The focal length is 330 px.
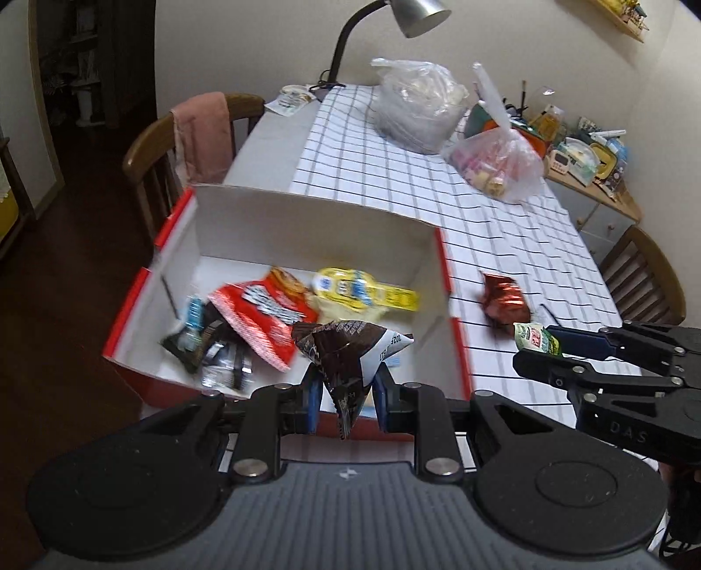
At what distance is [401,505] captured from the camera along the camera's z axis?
49 millimetres

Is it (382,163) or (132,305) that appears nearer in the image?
(132,305)

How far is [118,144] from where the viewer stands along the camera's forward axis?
1.750m

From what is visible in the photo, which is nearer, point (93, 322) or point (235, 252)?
point (235, 252)

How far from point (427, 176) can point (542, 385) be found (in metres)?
0.457

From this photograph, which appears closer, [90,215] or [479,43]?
[479,43]

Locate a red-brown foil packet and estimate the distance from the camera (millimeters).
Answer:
(504,301), 388 millimeters

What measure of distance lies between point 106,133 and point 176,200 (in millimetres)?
2124

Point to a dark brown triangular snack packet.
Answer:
(346, 351)

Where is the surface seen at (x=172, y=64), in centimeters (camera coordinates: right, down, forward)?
(-58.5, -76.1, 78.3)

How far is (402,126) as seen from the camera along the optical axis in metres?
0.660

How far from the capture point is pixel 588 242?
0.994 m

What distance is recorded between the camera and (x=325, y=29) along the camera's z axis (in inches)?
29.66

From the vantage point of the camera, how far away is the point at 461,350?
25.8 cm

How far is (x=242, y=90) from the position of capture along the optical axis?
0.895 m

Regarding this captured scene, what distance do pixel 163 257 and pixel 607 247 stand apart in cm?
142.7

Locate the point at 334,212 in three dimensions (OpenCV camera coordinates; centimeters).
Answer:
(-1.4, -8.4, 34.1)

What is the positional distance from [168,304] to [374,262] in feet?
0.779

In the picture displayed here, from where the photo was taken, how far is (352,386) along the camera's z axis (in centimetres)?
11.8

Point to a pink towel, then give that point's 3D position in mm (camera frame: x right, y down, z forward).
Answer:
(202, 132), at (-338, -372, 647)
